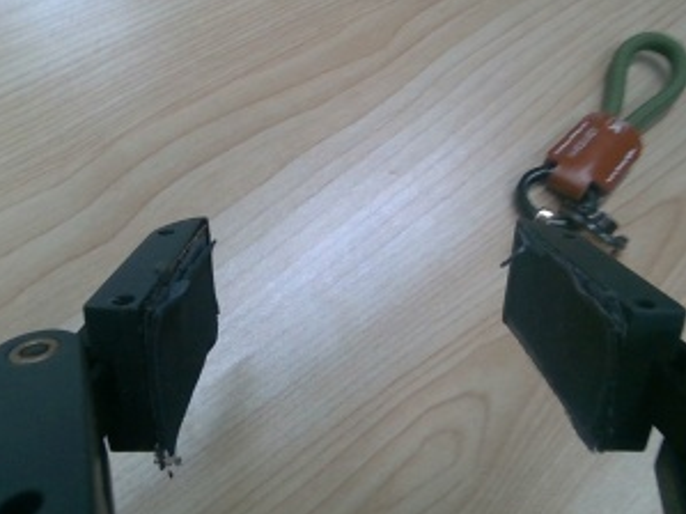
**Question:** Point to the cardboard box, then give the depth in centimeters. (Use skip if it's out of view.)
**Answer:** skip

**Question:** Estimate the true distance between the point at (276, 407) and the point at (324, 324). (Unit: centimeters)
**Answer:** 2.9 centimetres

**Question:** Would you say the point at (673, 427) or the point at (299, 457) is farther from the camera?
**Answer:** The point at (299, 457)

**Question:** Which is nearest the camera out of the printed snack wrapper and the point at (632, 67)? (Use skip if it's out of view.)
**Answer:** skip

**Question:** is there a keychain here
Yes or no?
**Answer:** Yes

